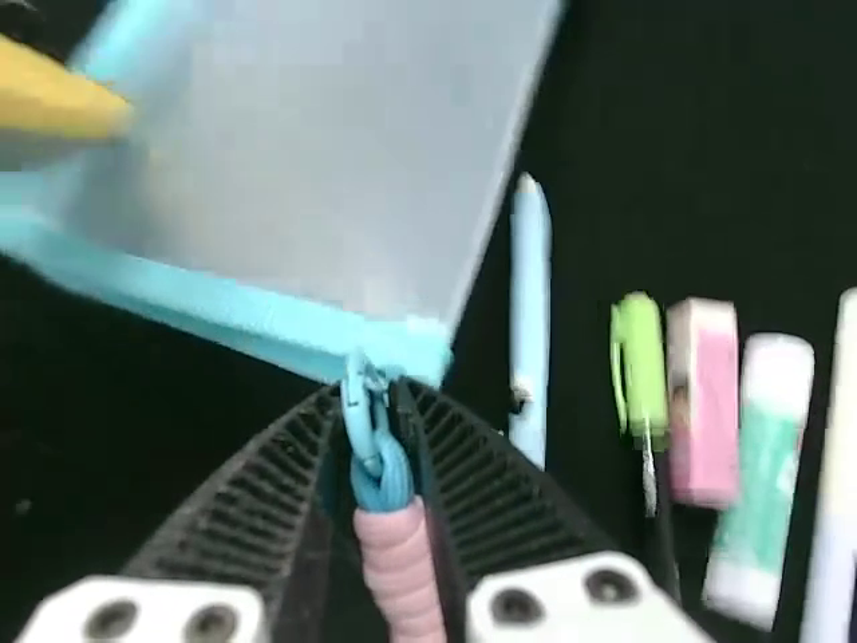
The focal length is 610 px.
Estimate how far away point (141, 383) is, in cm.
18.5
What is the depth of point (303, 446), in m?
0.106
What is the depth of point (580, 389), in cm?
19.9
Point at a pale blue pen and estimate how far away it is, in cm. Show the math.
Position in the image: (529, 308)
Edge pixels: (510, 320), (549, 321)
Span in pixels = √((549 − 510)² + (321 − 320)²) = 39 px
Real span ≈ 1.3 cm
Depth = focal length × real span / span in pixels = 610 × 1.3 / 39 = 20.3 cm
